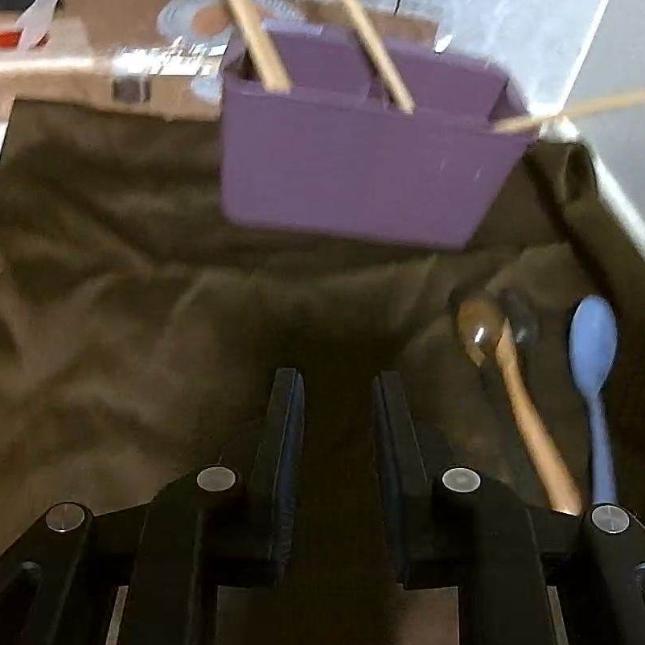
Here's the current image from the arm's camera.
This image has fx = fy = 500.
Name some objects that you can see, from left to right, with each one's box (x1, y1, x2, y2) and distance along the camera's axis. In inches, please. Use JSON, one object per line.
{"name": "purple plastic container", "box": [221, 23, 536, 249], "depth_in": 10.9}
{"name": "wooden spoon", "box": [456, 295, 584, 516], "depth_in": 11.2}
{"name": "blue spoon", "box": [569, 295, 618, 504], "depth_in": 11.4}

